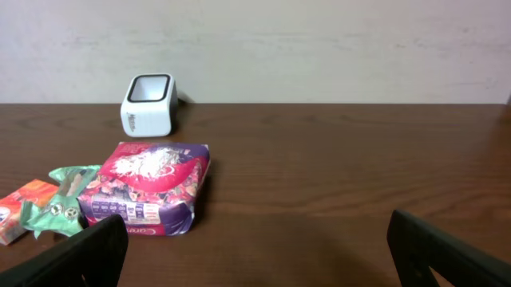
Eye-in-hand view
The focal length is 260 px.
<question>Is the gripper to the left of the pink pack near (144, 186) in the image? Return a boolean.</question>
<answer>false</answer>
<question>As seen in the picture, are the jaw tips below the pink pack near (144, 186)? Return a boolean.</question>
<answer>True.</answer>
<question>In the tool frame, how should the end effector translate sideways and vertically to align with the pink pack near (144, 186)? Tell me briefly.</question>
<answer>Move 11.8 cm to the left and 8.7 cm down.</answer>
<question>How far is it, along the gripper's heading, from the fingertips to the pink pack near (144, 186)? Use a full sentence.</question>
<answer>The approach-axis offset between the TCP and the pink pack near (144, 186) is 16.1 cm.</answer>
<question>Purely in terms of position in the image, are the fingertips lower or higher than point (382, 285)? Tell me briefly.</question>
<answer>The fingertips are higher in the image.</answer>
